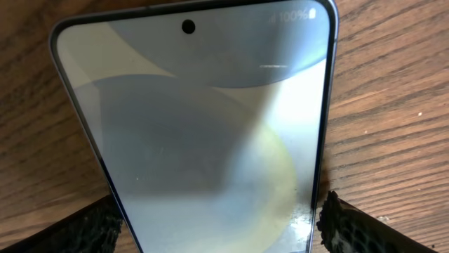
What's the fingertip-to-target distance if the target is the phone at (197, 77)? Roughly is fine. Say it as you would aloud.

Six centimetres.

